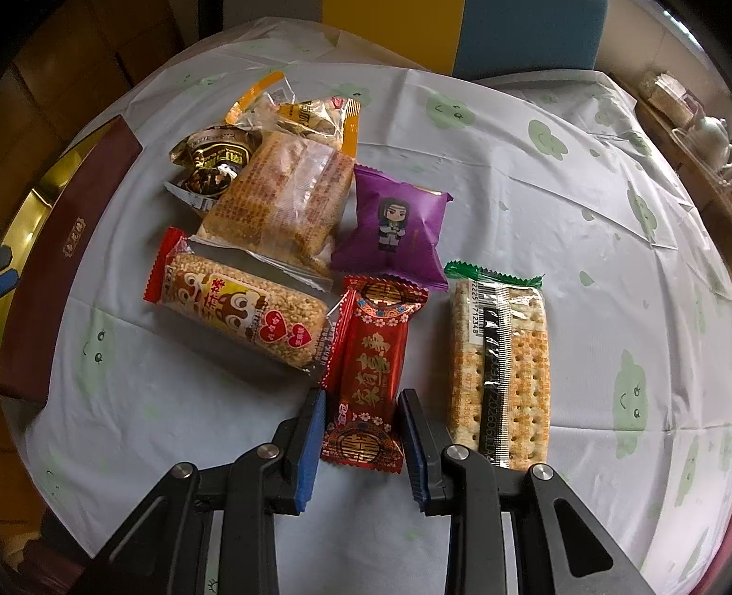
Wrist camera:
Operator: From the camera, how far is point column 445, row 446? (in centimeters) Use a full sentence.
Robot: Point column 445, row 446 appears at a camera distance of 7.7 cm.
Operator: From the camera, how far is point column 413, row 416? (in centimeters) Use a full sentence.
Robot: Point column 413, row 416 appears at a camera distance of 9.2 cm.
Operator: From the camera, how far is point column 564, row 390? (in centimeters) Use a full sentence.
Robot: Point column 564, row 390 appears at a camera distance of 11.8 cm.
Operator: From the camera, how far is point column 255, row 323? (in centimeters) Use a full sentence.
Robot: Point column 255, row 323 appears at a camera distance of 10.8 cm.
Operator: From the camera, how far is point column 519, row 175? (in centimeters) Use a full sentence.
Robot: Point column 519, row 175 appears at a camera distance of 17.8 cm.
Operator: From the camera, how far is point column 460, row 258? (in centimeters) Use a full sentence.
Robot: Point column 460, row 258 appears at a camera distance of 14.8 cm.
